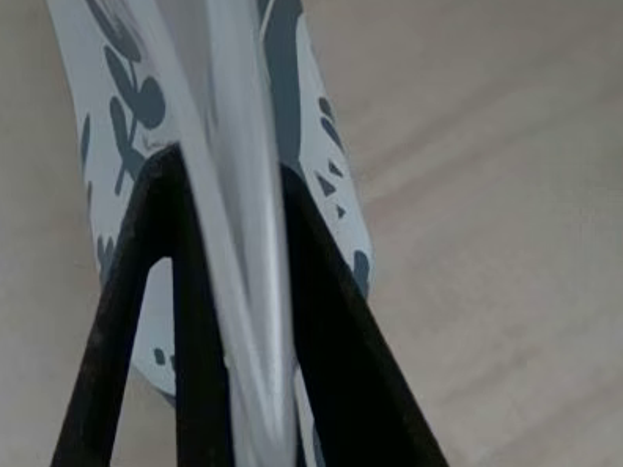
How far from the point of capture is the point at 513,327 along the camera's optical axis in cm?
19.9

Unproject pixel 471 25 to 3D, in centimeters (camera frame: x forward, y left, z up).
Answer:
(22.9, -3.4, 4.5)

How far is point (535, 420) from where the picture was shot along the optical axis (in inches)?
7.53

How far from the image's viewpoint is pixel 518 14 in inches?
9.22

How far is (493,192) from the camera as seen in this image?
0.211 m

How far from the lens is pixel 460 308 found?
0.645ft

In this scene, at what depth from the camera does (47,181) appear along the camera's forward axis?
180 mm

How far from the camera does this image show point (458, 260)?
201mm

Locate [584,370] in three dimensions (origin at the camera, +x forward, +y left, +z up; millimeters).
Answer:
(199, -49, -25)

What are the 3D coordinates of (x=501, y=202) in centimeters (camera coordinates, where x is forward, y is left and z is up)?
(21.0, -3.7, 0.6)

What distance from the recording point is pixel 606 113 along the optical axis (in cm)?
23.0

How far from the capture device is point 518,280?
20.4 centimetres
